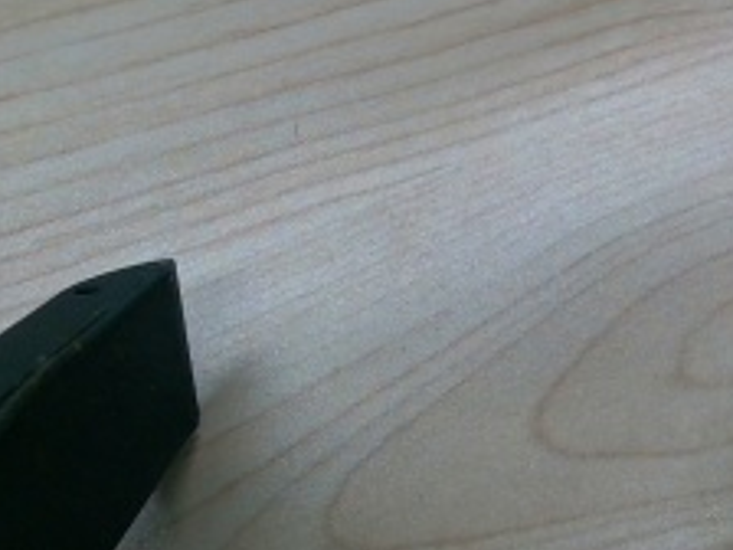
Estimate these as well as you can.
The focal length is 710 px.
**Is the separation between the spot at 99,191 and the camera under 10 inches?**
yes

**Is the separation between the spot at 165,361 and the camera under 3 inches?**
no

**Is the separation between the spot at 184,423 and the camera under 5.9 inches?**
yes

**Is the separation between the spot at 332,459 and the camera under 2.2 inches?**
no

